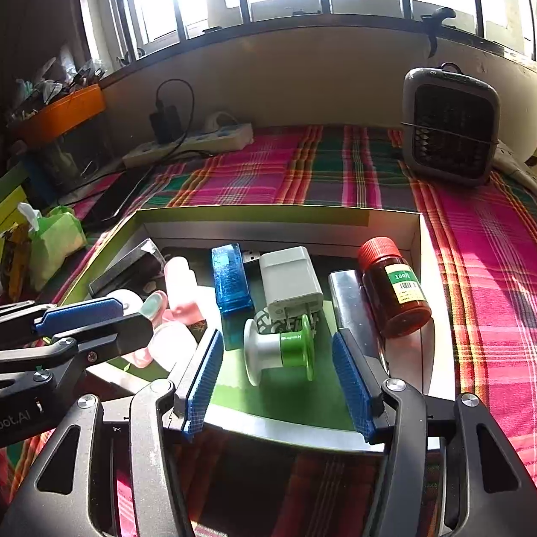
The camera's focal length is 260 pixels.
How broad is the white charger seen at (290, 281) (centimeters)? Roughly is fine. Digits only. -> 3
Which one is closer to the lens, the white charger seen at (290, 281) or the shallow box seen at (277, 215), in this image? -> white charger
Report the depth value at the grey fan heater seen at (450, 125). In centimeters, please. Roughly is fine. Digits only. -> 20
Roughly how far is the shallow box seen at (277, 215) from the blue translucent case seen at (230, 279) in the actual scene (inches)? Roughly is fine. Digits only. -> 2
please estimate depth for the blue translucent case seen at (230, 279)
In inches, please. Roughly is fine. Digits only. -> 7
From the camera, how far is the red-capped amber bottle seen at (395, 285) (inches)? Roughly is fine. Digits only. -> 5
